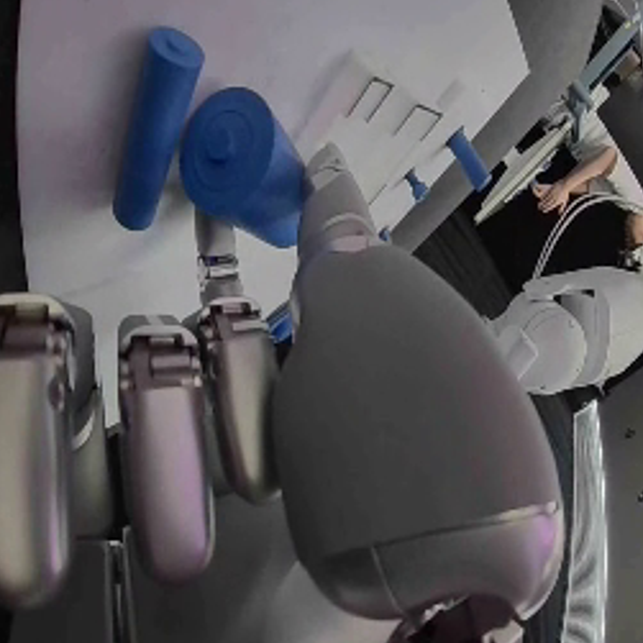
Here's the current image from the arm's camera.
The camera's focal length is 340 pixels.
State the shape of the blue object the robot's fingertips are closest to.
It is a thick cylinder with a spiral pattern on its end.
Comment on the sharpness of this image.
The image is somewhat soft and low in resolution, though the main objects are still clear.
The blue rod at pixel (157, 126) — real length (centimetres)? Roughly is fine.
5
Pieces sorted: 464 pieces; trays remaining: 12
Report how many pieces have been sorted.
464 pieces
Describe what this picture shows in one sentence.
A robotic hand with grey, metallic-looking fingers reaches toward blue cylindrical objects on a white table, with a person's hand and white equipment off to the right.
